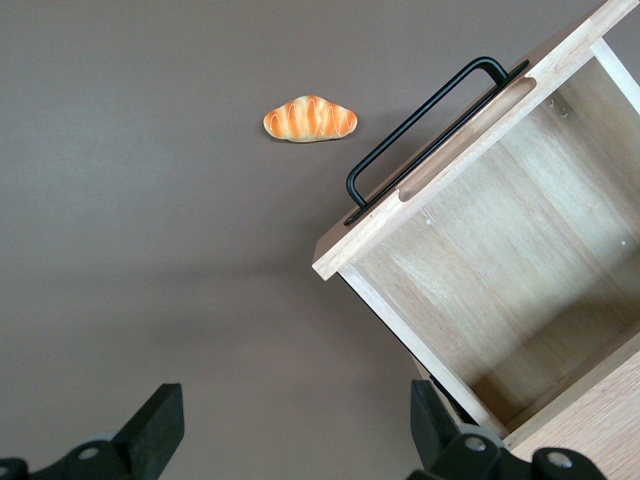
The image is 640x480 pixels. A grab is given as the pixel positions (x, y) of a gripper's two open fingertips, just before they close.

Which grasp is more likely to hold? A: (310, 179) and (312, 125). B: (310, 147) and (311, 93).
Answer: B

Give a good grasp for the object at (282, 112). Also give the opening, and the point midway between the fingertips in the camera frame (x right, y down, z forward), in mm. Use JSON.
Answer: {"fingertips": [[310, 91], [311, 149]], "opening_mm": 83, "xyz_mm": [-18, -185, 571]}

